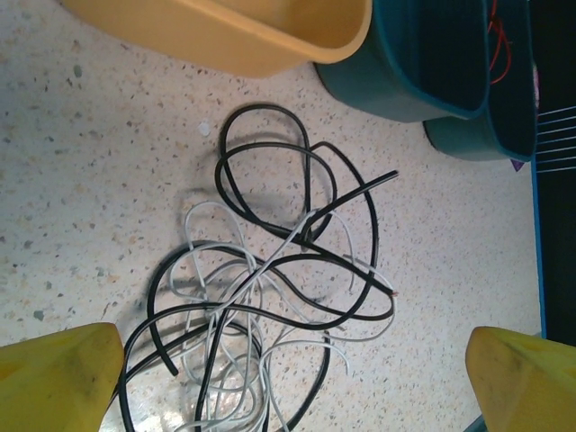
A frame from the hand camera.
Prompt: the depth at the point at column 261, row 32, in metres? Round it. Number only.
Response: 0.14

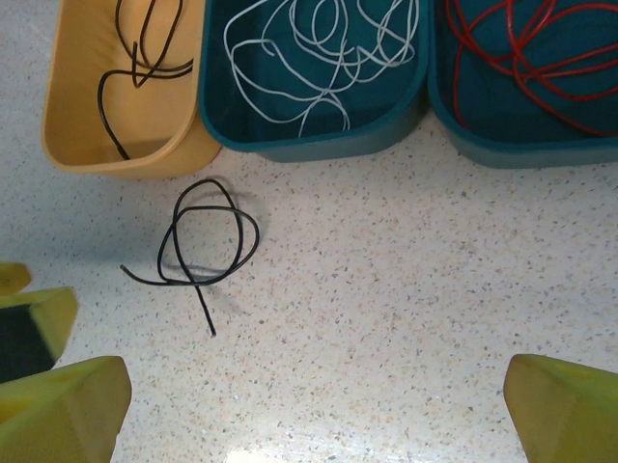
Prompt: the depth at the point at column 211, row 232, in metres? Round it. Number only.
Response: 0.33

